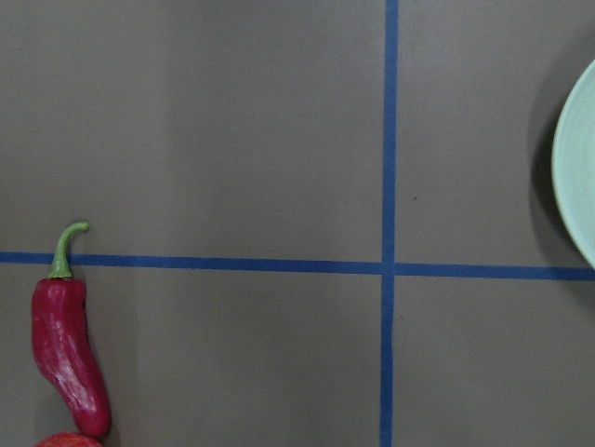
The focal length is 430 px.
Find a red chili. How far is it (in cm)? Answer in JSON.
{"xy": [62, 354], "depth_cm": 34.2}
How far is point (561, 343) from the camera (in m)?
0.332
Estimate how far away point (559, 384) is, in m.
0.333
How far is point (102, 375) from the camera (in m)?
0.373
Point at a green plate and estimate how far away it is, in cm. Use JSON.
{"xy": [573, 155], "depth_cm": 31.5}
